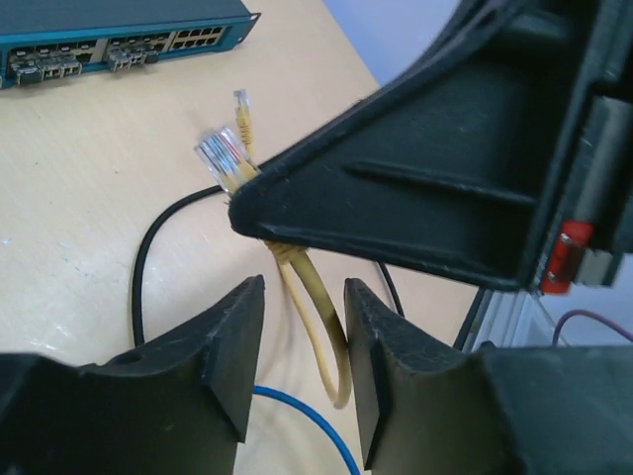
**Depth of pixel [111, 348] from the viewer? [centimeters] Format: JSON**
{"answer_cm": 23.3}

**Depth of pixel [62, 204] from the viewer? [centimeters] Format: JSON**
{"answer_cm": 24.7}

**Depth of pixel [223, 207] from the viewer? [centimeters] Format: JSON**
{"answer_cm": 32.8}

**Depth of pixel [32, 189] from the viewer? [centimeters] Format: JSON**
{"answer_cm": 23.9}

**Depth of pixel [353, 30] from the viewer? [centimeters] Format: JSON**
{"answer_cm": 61.3}

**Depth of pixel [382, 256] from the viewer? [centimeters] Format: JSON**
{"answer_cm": 10.5}

